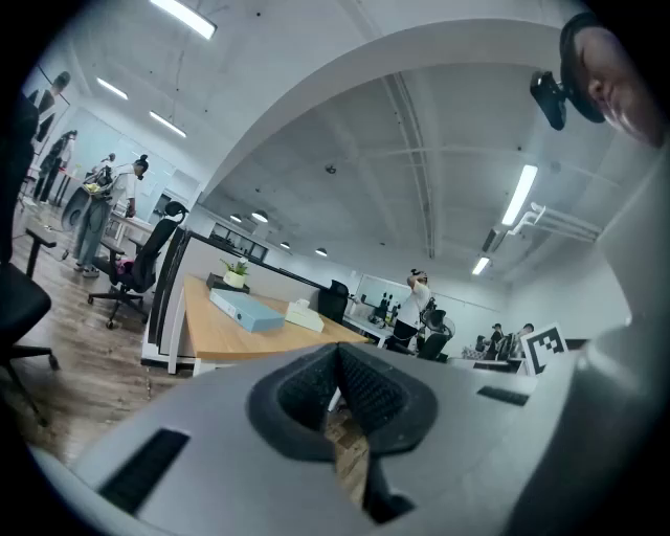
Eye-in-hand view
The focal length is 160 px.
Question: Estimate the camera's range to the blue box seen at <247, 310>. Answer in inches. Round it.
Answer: It's about 24 in away.

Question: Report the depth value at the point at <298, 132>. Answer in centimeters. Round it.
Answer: The point at <298, 132> sits about 244 cm away.

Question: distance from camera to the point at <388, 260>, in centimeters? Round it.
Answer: The depth is 563 cm.

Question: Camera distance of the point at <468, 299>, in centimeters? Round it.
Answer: It's roughly 412 cm from the lens.

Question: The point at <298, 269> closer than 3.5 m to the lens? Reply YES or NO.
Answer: NO.

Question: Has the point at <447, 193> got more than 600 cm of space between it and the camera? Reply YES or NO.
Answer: NO.

